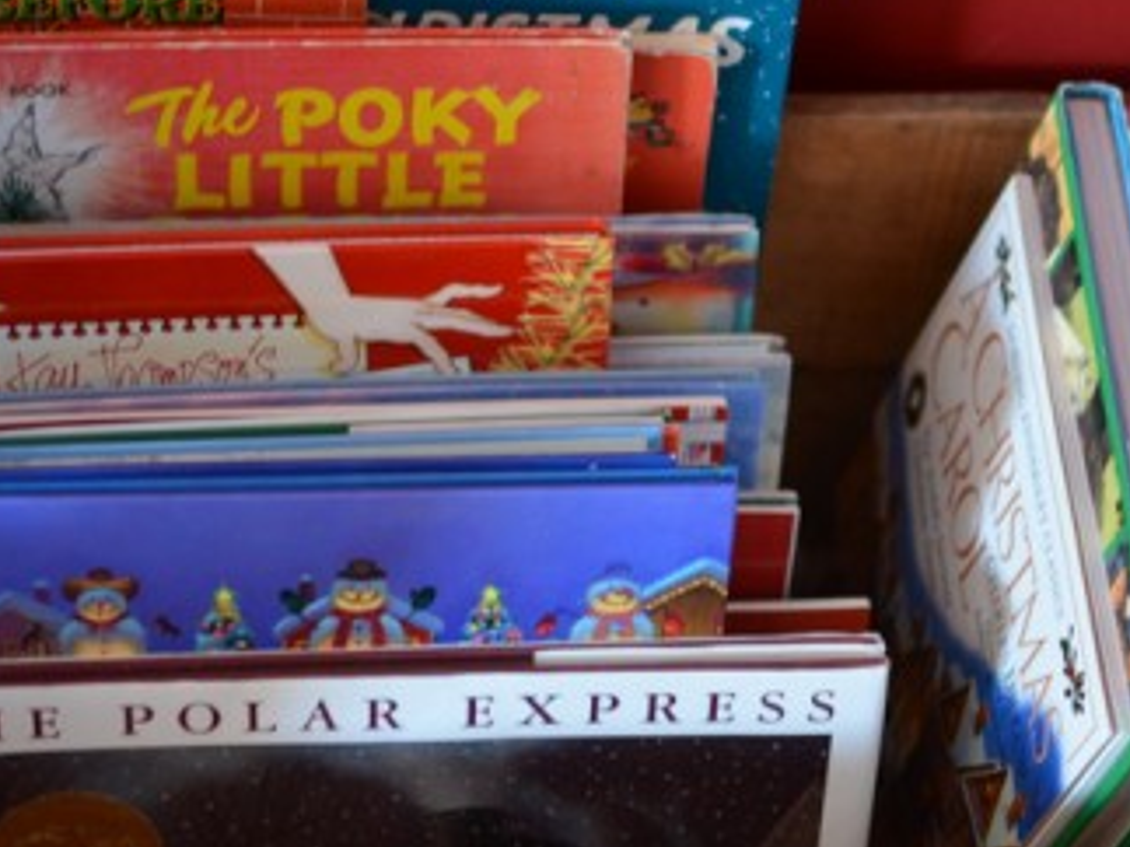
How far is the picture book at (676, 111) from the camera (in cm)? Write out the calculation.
Edge pixels: (676, 31), (666, 213)
Physical size ≈ 7.9 cm
Size in pixels = √((676 − 666)² + (213 − 31)²) = 182 px
Focal length ≈ 2560 px
Depth = focal length × physical size / size in pixels = 2560 × 7.9 / 182 = 111.1 cm
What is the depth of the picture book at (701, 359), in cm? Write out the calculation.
Edge pixels: (609, 362), (792, 362)
Physical size ≈ 7.8 cm
Size in pixels = 792 − 609 = 183 px
Depth = focal length × physical size / size in pixels = 2560 × 7.8 / 183 = 109.1 cm
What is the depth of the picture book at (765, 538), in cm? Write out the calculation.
Edge pixels: (769, 492), (762, 600)
Physical size ≈ 4.6 cm
Size in pixels = √((769 − 762)² + (600 − 492)²) = 108 px
Depth = focal length × physical size / size in pixels = 2560 × 4.6 / 108 = 109.0 cm
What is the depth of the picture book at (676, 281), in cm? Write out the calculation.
Edge pixels: (613, 273), (758, 273)
Physical size ≈ 6.2 cm
Size in pixels = 758 − 613 = 145 px
Depth = focal length × physical size / size in pixels = 2560 × 6.2 / 145 = 109.5 cm
